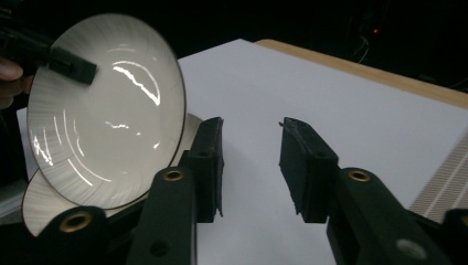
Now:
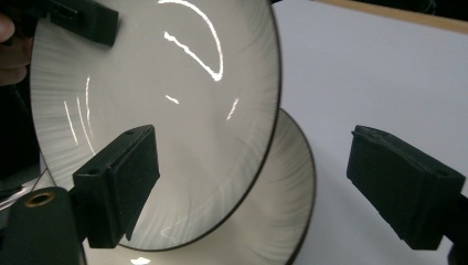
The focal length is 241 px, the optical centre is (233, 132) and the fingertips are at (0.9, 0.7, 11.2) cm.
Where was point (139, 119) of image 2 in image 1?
[108, 130]
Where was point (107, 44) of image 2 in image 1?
[87, 83]
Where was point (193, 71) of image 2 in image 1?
[144, 99]
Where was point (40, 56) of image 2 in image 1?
[37, 90]
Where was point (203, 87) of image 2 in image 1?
[150, 108]
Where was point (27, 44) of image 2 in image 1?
[24, 81]
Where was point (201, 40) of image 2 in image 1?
[148, 83]
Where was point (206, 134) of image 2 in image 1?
[151, 134]
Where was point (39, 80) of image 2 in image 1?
[35, 106]
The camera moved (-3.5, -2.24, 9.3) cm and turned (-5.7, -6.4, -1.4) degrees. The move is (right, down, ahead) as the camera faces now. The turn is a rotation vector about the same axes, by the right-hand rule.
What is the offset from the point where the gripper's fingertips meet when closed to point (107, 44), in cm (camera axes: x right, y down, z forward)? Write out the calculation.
Match in image 1: (87, 83)
Lens distortion: small, but the point shifts too little to triangulate reliably
Estimated depth ~ 16.1 cm
Right of the camera = (x - centre x) * depth / focal length = (107 - 233) * 16.1 / 241 = -8.4 cm
Down from the camera = (y - centre y) * depth / focal length = (44 - 132) * 16.1 / 241 = -5.9 cm
From the fingertips = (right, down, depth) - fingertips = (-8.4, -5.9, 16.1) - (0.9, 0.7, 11.2) = (-9.3, -6.6, 4.9) cm
If I closed now, would that point be between the fingertips? no
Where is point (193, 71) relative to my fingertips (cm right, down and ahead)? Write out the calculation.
Match in image 1: (144, 99)
Lens distortion: small, but the point shifts too little to triangulate reliably
Estimated depth ~ 14.3 cm
Right of the camera = (x - centre x) * depth / focal length = (193 - 233) * 14.3 / 241 = -2.4 cm
Down from the camera = (y - centre y) * depth / focal length = (71 - 132) * 14.3 / 241 = -3.6 cm
From the fingertips = (right, down, depth) - fingertips = (-2.4, -3.6, 14.3) - (0.9, 0.7, 11.2) = (-3.3, -4.3, 3.1) cm
If I closed now, would that point be between the fingertips? no
